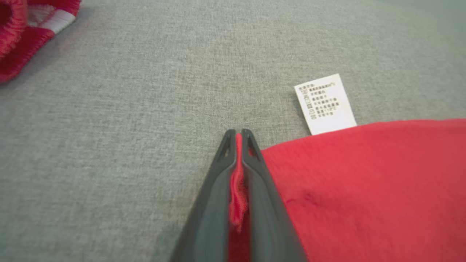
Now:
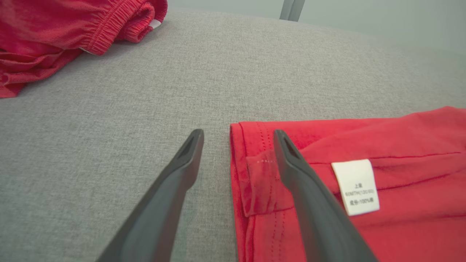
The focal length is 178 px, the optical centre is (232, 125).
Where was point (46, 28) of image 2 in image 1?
out of view
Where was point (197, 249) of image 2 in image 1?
out of view
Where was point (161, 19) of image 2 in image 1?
[73, 10]
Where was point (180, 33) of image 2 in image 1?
[109, 39]
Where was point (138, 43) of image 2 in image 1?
[16, 81]
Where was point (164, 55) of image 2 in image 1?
[59, 117]
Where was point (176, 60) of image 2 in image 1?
[85, 133]
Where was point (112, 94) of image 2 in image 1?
out of view
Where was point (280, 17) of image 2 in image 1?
out of view
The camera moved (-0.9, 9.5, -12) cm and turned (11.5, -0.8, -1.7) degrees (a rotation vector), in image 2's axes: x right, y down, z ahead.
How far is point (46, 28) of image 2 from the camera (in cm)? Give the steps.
Same point in image 1: out of view, so can't triangulate
Estimated depth ~ 14.6 cm
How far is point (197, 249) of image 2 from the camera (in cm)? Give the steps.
Same point in image 1: out of view, so can't triangulate
Estimated depth ~ 10.6 cm
